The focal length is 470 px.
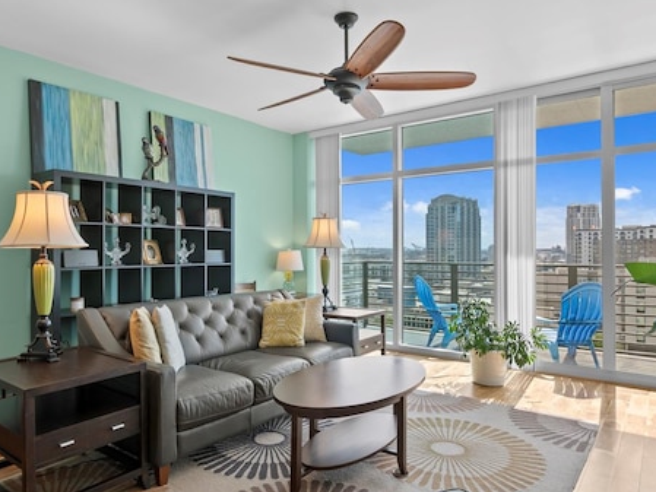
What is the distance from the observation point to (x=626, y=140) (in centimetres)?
428

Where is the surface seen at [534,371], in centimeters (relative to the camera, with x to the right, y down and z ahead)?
(200, 122, 465)

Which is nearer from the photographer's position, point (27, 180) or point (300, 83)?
point (27, 180)

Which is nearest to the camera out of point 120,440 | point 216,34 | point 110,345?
point 120,440

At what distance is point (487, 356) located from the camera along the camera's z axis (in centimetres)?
420

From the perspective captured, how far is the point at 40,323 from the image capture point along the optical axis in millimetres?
2353

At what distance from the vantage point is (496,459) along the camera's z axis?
275 centimetres

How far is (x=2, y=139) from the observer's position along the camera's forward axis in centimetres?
347

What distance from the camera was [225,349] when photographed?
3.50 metres

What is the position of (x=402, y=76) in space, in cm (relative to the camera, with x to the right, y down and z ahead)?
(45, -104, 289)

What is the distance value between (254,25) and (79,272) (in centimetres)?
242

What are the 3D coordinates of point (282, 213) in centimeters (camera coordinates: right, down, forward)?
(-59, -42, 612)

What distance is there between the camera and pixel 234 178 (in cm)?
541

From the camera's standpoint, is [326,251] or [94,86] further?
[326,251]

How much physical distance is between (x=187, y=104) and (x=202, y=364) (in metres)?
2.90

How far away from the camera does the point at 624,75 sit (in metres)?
4.13

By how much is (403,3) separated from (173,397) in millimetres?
2686

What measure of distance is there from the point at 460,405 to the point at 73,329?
3.13 metres

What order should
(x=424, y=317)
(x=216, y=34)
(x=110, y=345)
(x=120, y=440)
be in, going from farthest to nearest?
(x=424, y=317)
(x=216, y=34)
(x=110, y=345)
(x=120, y=440)

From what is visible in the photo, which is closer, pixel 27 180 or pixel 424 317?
pixel 27 180

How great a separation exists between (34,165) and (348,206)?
353 cm

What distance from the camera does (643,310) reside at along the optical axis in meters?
4.28

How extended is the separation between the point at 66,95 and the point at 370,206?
3.48 m
